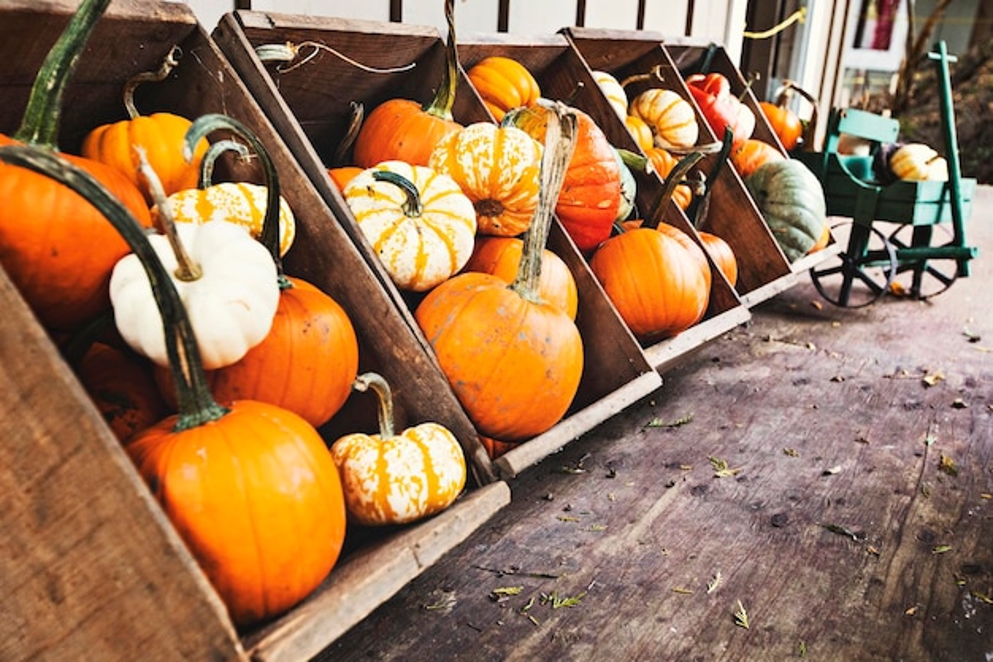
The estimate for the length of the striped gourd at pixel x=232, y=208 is 9.1 cm.
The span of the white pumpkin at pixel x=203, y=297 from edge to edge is 10.0 cm.
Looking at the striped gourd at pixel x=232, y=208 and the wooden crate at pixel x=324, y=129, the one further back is the wooden crate.
